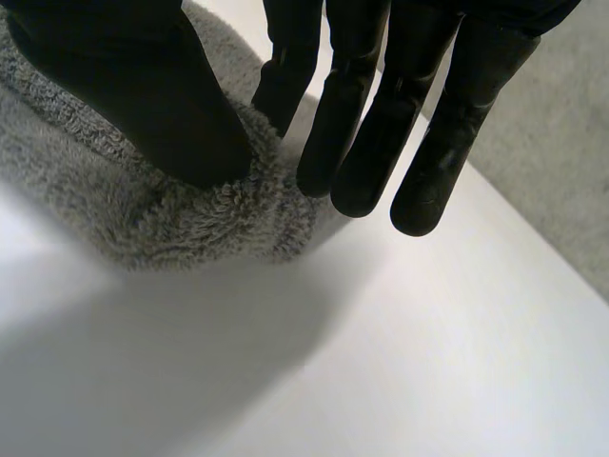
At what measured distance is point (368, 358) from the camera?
0.18m

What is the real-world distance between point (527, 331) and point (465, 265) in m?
0.07

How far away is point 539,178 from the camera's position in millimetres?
550

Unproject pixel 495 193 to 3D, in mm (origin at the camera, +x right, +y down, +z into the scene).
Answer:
(292, -48, 562)

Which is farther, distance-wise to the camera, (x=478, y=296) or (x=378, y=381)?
(x=478, y=296)

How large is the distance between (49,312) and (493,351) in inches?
10.21

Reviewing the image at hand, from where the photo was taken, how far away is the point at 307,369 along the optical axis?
0.16 m

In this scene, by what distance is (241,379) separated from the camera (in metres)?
0.14

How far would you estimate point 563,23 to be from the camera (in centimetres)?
49.5

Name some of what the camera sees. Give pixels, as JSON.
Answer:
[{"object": "towel", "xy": [191, 219]}]

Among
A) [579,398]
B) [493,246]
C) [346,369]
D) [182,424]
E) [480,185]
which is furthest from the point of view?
[480,185]

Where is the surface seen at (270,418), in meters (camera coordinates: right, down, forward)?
(-0.011, 0.071, 0.137)

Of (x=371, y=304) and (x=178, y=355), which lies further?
(x=371, y=304)

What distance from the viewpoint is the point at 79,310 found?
12.4cm

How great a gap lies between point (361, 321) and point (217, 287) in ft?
0.26

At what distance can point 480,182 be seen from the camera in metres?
0.55

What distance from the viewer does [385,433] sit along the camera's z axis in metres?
0.16

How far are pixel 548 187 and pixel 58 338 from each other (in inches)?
24.45
